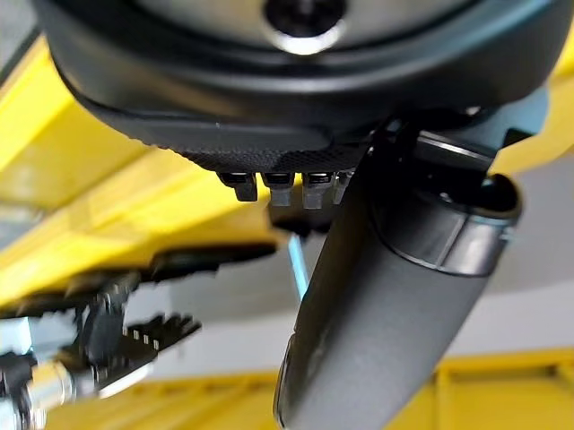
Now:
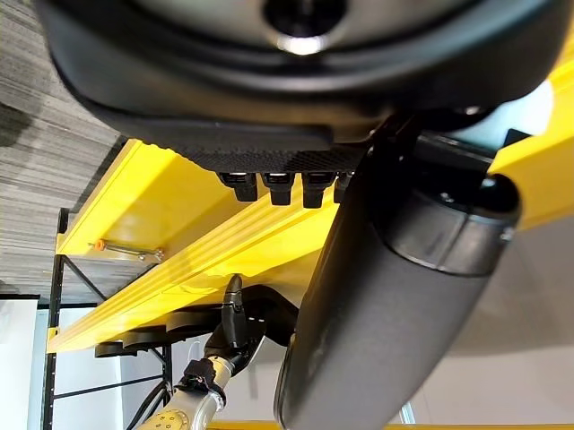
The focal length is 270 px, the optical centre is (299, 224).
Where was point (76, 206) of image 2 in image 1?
out of view
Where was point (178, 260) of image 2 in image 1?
[70, 213]
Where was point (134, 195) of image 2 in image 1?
[25, 141]
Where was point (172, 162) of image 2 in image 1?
[71, 105]
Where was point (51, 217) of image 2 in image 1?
out of view
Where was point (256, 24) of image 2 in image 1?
on the gripper
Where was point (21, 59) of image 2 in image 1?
out of view
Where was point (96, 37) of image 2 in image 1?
on the gripper
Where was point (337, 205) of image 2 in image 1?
hidden
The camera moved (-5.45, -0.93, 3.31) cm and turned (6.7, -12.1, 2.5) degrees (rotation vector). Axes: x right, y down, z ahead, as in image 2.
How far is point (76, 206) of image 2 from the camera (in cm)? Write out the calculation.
In image 1: out of view, so can't triangulate
Depth ~ 104.5 cm
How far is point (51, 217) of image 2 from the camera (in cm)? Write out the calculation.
In image 1: out of view, so can't triangulate
Depth ~ 106.8 cm
